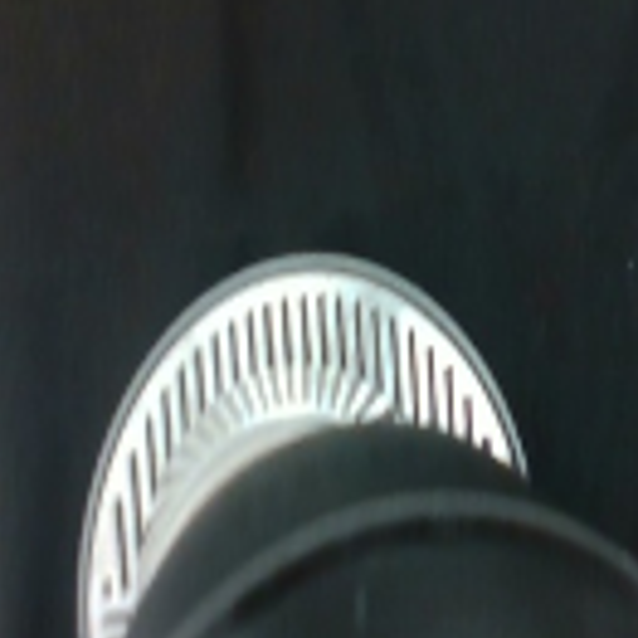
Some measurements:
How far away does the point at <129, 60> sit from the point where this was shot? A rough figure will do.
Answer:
40 cm from the camera.
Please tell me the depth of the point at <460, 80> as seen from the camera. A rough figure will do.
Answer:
Somewhere near 41 cm.
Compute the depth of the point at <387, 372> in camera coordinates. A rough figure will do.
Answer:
Maybe 39 cm.
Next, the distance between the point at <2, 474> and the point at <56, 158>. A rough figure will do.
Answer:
approx 7 cm
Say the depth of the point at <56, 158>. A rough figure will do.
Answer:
Close to 40 cm.
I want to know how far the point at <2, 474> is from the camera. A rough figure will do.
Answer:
The camera is 40 cm from the point at <2, 474>.
